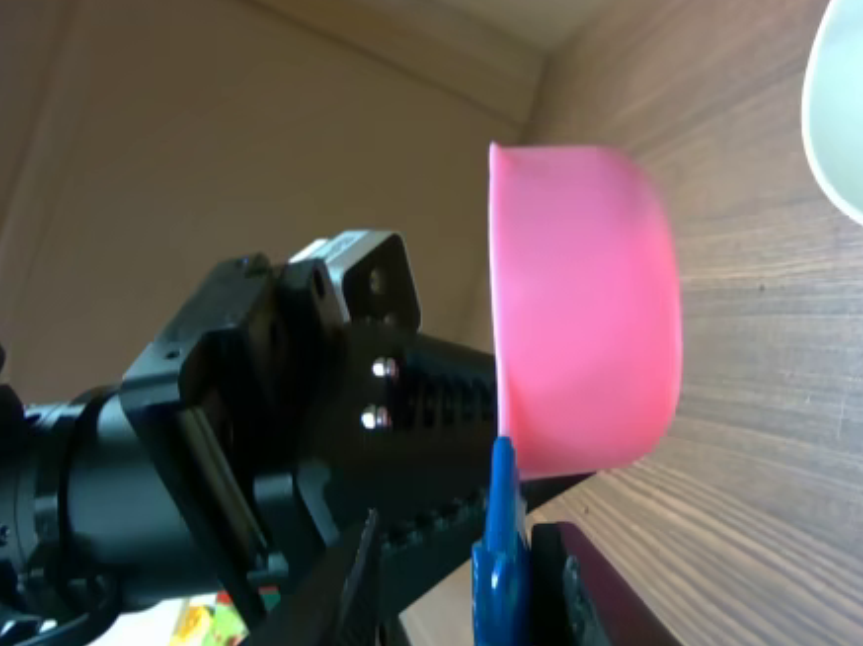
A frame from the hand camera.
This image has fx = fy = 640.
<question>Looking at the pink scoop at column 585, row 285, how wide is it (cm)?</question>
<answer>Roughly 3.3 cm.</answer>
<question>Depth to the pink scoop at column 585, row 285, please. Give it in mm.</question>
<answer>Roughly 111 mm.</answer>
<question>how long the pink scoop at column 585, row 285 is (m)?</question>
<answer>Approximately 0.063 m.</answer>
